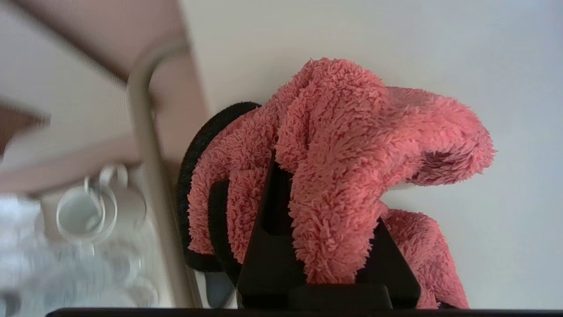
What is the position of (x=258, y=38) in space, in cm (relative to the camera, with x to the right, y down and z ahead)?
(-1.2, -6.8, 15.5)

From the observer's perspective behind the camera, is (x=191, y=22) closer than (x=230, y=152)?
No

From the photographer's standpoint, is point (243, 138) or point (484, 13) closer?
point (243, 138)

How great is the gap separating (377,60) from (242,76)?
0.073 metres

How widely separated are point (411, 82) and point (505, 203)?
78mm

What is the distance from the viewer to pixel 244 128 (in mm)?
111

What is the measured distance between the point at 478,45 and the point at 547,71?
0.037 metres

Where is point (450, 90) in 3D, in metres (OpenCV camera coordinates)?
(0.090, -0.038, 0.149)

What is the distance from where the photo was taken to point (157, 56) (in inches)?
6.18

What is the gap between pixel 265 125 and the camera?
0.111 metres

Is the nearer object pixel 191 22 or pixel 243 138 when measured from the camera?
pixel 243 138

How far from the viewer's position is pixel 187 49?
15.5 cm

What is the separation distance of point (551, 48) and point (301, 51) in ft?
0.431

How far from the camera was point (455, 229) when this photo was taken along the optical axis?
0.142 m

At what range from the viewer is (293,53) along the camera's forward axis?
153mm

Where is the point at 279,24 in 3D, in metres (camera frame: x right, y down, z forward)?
(-0.001, -0.076, 0.155)

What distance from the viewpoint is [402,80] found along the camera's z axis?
0.151 metres

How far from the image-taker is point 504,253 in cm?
14.1

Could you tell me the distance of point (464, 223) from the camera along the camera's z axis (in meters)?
0.142

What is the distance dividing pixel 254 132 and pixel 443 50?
11.7 cm

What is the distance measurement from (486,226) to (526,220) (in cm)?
2.1
